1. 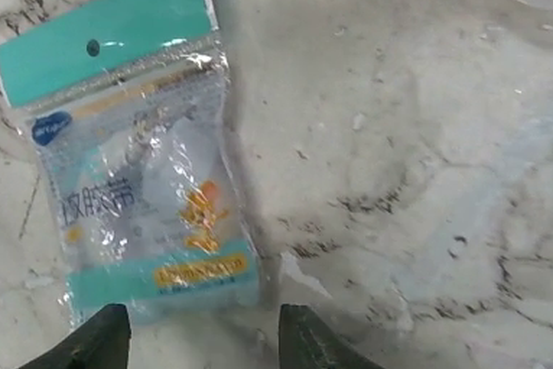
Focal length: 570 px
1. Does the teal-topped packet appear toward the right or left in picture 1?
Left.
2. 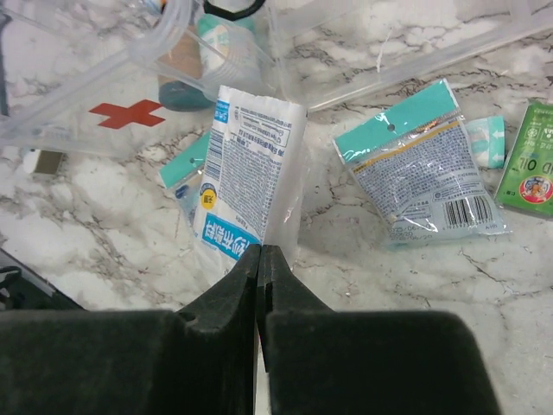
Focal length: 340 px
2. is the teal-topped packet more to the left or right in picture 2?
Right.
